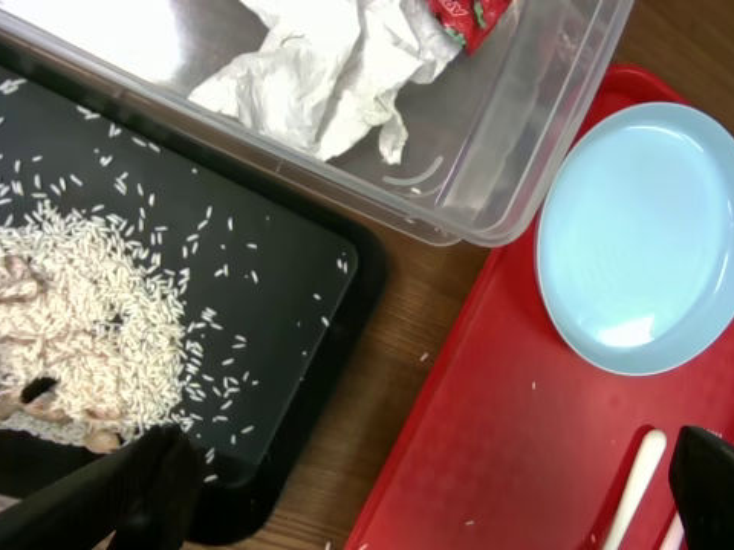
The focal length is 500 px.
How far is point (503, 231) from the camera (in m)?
0.21
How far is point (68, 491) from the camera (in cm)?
6.6
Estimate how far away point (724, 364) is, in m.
0.40
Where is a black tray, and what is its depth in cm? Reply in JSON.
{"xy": [8, 463], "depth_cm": 25.1}
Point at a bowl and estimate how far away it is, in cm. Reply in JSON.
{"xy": [650, 222], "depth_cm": 35.3}
